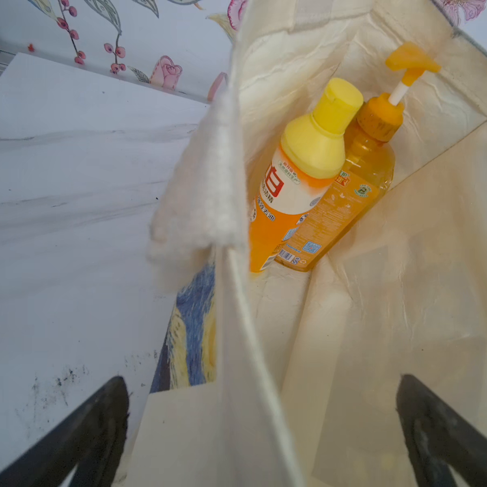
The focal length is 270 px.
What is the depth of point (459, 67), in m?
0.204
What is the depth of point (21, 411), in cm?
22.8
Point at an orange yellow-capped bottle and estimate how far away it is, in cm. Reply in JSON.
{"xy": [307, 159], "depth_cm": 20.0}
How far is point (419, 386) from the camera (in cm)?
8.4
